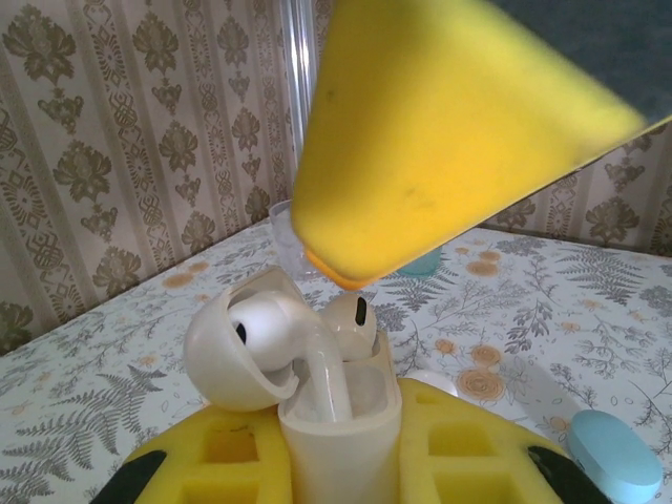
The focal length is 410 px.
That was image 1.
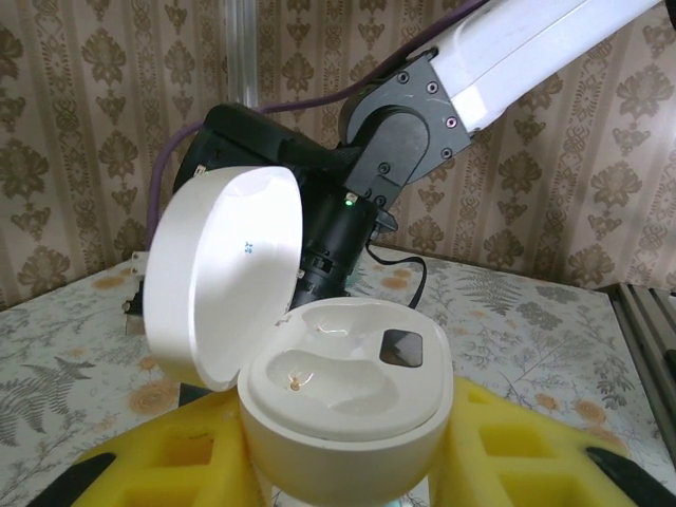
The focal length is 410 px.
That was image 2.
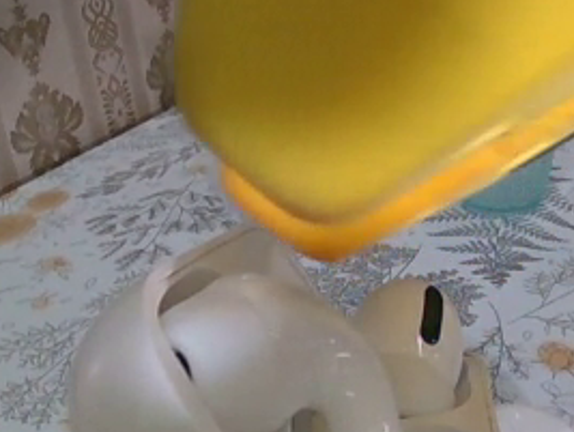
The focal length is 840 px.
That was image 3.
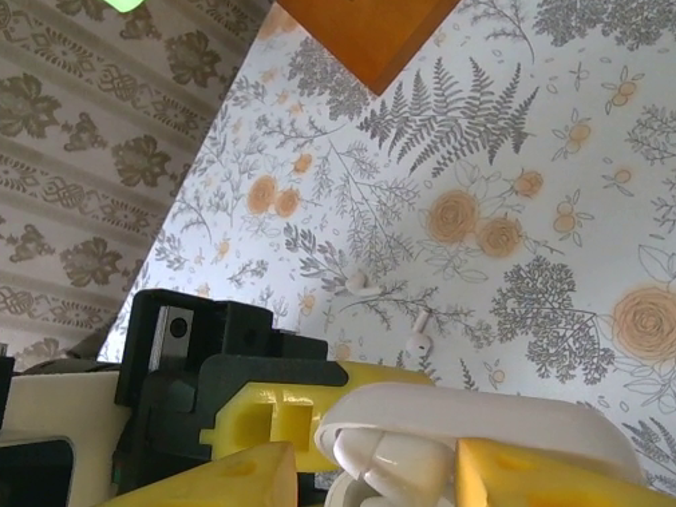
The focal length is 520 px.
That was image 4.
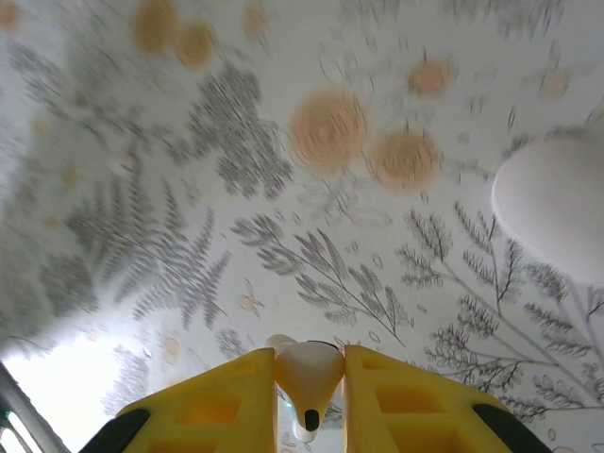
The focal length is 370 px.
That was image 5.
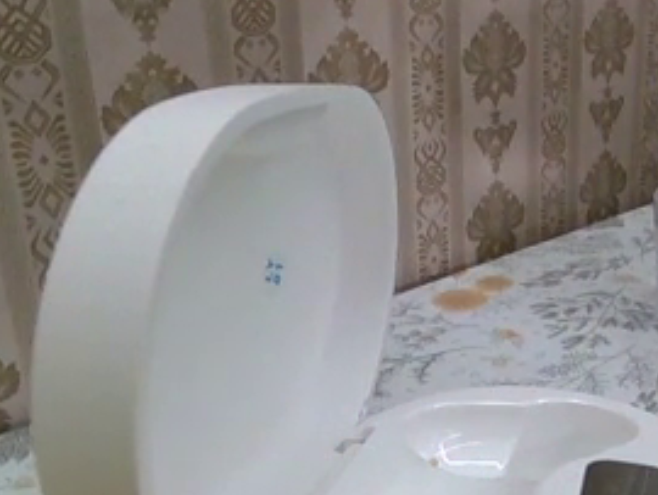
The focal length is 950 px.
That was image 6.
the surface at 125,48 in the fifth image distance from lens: 250mm
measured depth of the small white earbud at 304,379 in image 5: 82mm
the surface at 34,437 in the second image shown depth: 327mm
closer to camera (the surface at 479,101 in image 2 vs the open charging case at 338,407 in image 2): The open charging case at 338,407 in image 2
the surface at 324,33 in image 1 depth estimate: 729mm
